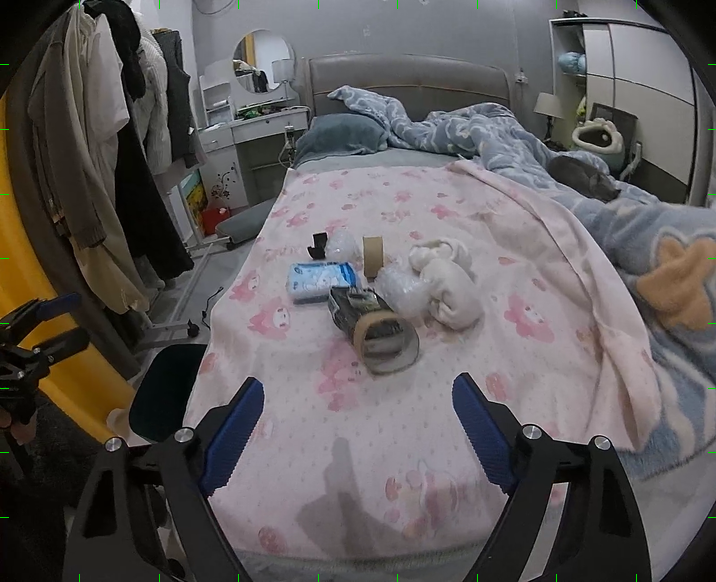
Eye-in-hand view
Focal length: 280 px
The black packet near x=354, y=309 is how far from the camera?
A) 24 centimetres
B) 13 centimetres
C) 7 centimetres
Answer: A
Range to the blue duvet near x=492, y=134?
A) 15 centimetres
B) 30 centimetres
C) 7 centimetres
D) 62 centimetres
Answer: D
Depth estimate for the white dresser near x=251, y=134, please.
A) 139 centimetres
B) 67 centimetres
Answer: A
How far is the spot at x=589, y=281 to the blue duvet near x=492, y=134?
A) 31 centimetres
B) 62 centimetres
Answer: B
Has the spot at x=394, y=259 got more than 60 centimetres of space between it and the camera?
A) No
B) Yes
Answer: A
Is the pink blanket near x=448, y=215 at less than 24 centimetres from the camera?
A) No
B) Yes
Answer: A
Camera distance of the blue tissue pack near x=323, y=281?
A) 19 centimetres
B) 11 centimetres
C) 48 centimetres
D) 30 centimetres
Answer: D
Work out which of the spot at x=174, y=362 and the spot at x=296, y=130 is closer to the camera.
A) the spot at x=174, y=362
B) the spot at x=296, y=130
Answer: A
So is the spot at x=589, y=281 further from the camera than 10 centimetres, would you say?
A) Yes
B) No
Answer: A
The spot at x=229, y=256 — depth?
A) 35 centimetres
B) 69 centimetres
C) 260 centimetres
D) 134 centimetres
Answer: D
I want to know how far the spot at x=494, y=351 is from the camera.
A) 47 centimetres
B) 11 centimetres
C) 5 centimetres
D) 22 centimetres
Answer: D
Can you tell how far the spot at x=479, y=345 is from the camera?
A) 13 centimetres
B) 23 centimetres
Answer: B
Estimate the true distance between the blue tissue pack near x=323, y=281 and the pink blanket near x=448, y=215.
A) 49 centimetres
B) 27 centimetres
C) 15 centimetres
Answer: B
